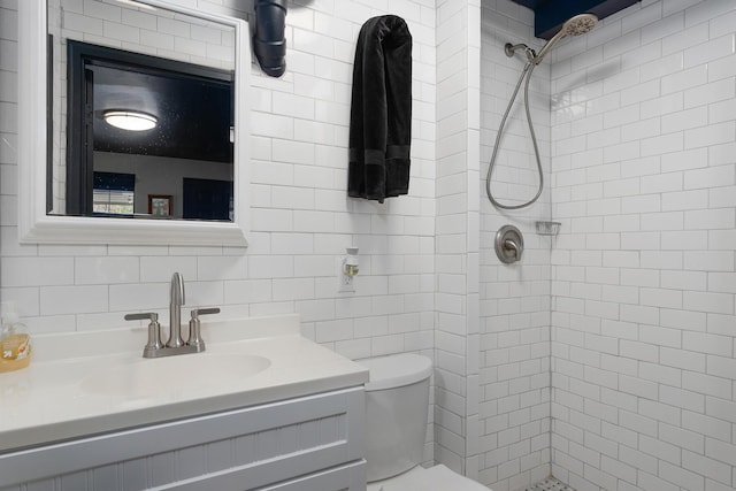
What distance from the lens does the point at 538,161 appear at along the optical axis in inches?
84.0

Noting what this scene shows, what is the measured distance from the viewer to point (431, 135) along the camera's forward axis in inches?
75.4

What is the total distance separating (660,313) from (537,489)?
108cm

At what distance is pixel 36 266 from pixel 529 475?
2331 millimetres

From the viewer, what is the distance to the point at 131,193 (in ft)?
4.22

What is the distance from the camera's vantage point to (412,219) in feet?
6.09

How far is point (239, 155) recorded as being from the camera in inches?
56.6

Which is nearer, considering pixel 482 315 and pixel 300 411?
pixel 300 411

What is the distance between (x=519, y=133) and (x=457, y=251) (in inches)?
32.2

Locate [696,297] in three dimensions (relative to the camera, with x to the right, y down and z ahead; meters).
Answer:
(1.35, 0.21, 1.72)

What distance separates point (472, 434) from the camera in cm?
175

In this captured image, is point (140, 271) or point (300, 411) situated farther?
point (140, 271)

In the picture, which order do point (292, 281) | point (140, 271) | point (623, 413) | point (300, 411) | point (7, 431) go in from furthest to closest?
point (623, 413)
point (292, 281)
point (140, 271)
point (300, 411)
point (7, 431)

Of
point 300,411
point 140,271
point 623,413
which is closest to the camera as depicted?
point 300,411

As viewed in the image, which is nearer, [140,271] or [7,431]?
[7,431]

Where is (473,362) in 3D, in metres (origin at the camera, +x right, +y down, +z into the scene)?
(0.45, 0.50, 1.77)

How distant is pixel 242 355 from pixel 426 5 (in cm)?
169

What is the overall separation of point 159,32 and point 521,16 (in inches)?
70.2

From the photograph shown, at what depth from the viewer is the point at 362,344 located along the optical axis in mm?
1736

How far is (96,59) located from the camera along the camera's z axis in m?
1.27

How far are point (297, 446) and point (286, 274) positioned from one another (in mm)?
680

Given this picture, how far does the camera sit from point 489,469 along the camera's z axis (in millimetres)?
2031

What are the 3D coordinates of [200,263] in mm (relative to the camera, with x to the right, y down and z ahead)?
(-565, 62, 1412)
